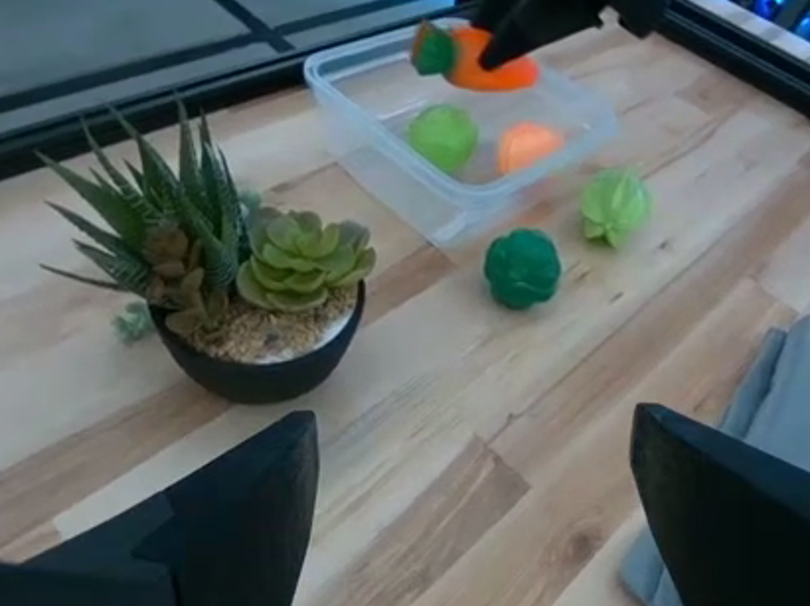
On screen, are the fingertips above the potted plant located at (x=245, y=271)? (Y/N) N
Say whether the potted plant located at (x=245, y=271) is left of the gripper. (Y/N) Y
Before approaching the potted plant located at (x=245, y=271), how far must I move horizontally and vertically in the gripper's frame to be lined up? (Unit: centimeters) 8.7 left, 2.1 down
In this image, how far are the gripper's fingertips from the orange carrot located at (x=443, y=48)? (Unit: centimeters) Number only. 37.8
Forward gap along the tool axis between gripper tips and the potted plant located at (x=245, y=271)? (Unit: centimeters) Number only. 18.5
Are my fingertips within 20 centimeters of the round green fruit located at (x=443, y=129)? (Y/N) N
